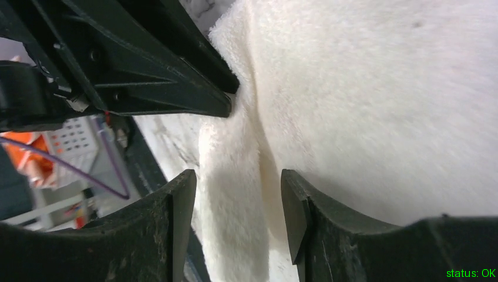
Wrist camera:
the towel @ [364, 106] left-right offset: 5.7 cm right
